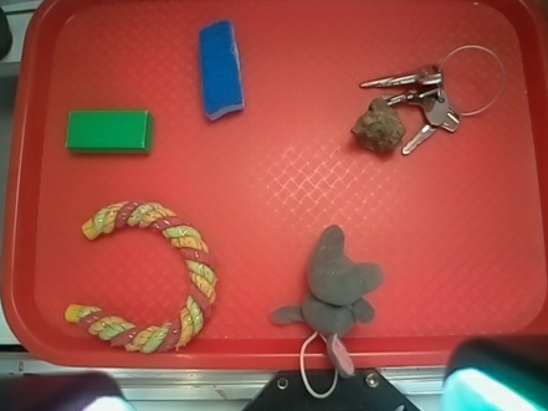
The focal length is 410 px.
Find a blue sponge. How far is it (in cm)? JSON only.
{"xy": [220, 68], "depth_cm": 29.4}
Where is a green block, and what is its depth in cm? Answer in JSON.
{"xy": [109, 132], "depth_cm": 28.8}
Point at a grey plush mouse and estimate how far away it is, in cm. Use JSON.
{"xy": [337, 282], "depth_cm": 24.7}
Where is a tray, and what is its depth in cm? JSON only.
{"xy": [288, 0], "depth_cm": 31.2}
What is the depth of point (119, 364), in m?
0.270
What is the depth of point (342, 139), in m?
0.300
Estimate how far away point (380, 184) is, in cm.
29.6
